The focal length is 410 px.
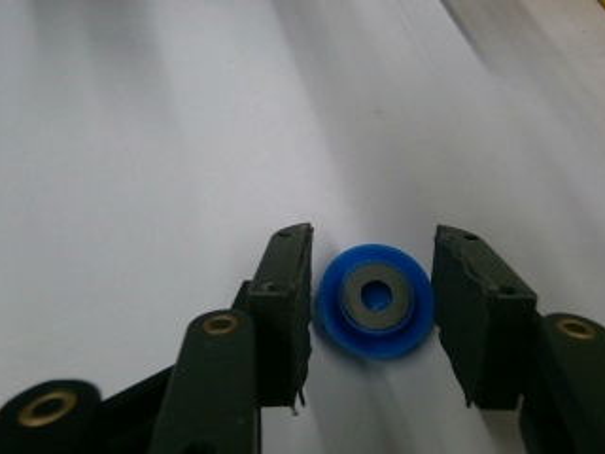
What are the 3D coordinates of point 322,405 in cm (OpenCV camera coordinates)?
(0.5, 4.4, 10.1)

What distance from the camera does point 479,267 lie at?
0.074m

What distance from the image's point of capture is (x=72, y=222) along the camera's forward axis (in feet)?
0.411

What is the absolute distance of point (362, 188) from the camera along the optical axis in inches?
4.96

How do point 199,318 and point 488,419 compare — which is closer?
point 199,318

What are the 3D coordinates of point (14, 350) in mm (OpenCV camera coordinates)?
(-73, 32, 110)

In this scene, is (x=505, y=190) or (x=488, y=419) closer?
(x=488, y=419)

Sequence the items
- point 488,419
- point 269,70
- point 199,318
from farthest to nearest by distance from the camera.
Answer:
point 269,70 > point 488,419 > point 199,318

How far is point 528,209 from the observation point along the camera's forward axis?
120mm

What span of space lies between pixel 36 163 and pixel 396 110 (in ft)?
0.384

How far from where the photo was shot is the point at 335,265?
108mm

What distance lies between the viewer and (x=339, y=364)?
105 mm

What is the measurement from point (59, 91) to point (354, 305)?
0.125 metres

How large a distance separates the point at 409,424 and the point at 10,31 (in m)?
0.191

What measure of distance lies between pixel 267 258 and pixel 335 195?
1.94 inches

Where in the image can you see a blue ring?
(373, 301)

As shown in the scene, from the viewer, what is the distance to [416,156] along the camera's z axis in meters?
0.130

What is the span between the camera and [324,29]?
15.6 cm
